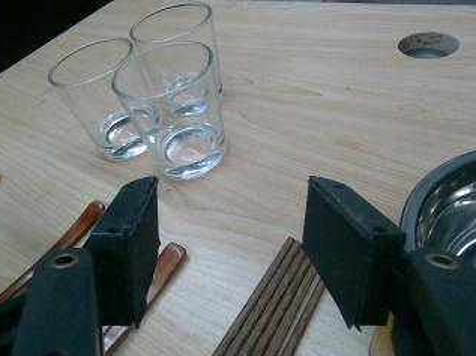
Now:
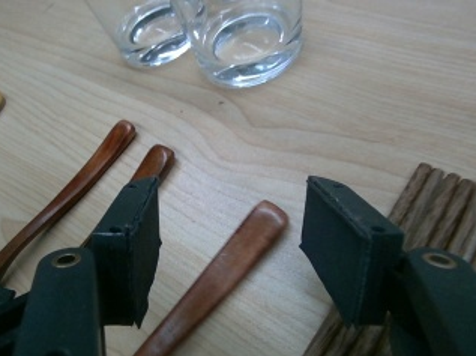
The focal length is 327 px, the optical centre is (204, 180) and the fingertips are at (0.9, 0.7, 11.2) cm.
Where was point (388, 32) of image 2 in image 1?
[281, 146]
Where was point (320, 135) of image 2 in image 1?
[232, 216]
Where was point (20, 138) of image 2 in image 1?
[12, 210]
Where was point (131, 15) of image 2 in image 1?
[106, 120]
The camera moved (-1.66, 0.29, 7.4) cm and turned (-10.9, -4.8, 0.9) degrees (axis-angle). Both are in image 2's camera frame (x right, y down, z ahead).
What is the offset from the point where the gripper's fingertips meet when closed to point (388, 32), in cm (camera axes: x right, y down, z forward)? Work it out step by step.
Same point in image 1: (281, 146)
Lens distortion: small
With the camera's turn undone = (281, 146) rotated by (10.9, 4.8, -0.9) degrees = (313, 78)
Shift in x = 313 - 388 = -75 px
Pixels from centre = 313 - 204 = 109 px
Depth = (focal length * move right - pixels from centre * move ahead) / shift = (327 * (-1.66) - 109 * 7.4) / (-75) = (-542.82 - 806.6) / (-75) = -1349.42 / (-75) = 18.0 cm
Right of the camera = (x - centre x) * depth / focal length = (388 - 204) * 18.0 / 327 = 10.1 cm
Down from the camera = (y - centre y) * depth / focal length = (32 - 180) * 18.0 / 327 = -8.1 cm
Offset = (right, down, depth) - fingertips = (10.1, -8.1, 18.0) - (0.9, 0.7, 11.2) = (9.2, -8.8, 6.8) cm
Between the fingers? no
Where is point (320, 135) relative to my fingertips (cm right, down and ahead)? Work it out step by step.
Same point in image 1: (232, 216)
Lens distortion: small
With the camera's turn undone = (232, 216) rotated by (10.9, 4.8, -0.9) degrees = (260, 153)
Shift in x = 260 - 320 = -60 px
Pixels from centre = 260 - 204 = 56 px
Depth = (focal length * move right - pixels from centre * move ahead) / shift = (327 * (-1.66) - 56 * 7.4) / (-60) = (-542.82 - 414.4) / (-60) = -957.22 / (-60) = 16.0 cm
Right of the camera = (x - centre x) * depth / focal length = (320 - 204) * 16.0 / 327 = 5.7 cm
Down from the camera = (y - centre y) * depth / focal length = (135 - 180) * 16.0 / 327 = -2.2 cm
Offset = (right, down, depth) - fingertips = (5.7, -2.2, 16.0) - (0.9, 0.7, 11.2) = (4.8, -2.9, 4.8) cm
Between the fingers? no
